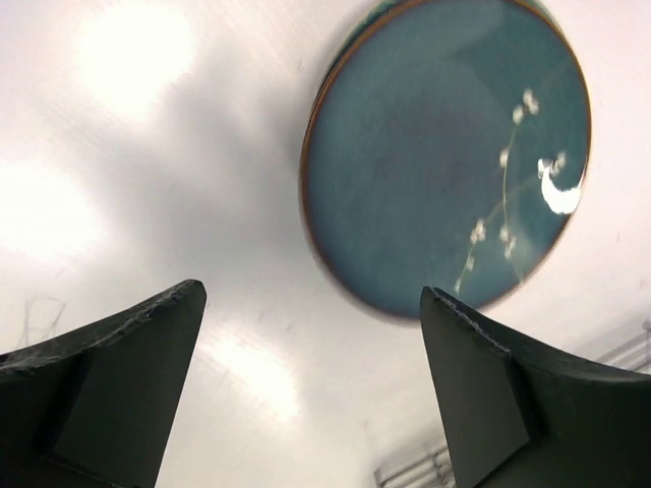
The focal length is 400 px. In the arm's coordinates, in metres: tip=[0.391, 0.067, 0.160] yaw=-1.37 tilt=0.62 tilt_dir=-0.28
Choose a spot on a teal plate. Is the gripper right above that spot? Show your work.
Teal plate: pixel (451, 114)
Spot straight below the gripper: (253, 205)
Error right in the picture ≈ 0.128 m
Error up in the picture ≈ 0.061 m
Picture right, in the arm's axes = (cos(yaw), sin(yaw)) = (cos(-1.37), sin(-1.37)) = (0.199, -0.980)
Picture up, in the arm's axes = (-sin(yaw), cos(yaw)) = (0.980, 0.199)
Move = error right × picture right + error up × picture up = 0.128 × (0.199, -0.980) + 0.061 × (0.980, 0.199) = (0.085, -0.113) m
Target = tip + move = (0.391, 0.067) + (0.085, -0.113) = (0.476, -0.046) m
Length of the move = √(0.085² + (-0.113)²) = 0.141 m
Lined up (within 0.02 m)? 0.141 ≥ 0.02, so no
